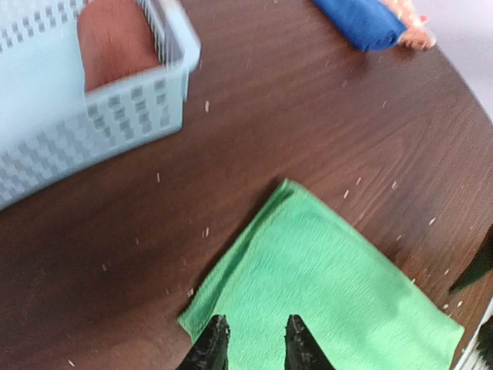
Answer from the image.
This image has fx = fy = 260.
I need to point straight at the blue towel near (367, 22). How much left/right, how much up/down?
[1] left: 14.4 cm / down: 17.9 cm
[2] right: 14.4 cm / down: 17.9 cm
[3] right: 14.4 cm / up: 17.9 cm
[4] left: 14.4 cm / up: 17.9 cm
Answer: 3
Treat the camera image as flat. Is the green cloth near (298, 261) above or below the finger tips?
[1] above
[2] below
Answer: 1
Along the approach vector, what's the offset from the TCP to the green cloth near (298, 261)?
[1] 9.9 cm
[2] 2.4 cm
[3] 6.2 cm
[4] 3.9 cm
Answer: 1
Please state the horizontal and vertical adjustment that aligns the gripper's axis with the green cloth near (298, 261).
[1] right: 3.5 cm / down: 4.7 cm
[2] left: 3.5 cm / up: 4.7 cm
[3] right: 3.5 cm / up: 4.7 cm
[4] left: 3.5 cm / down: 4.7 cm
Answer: 1
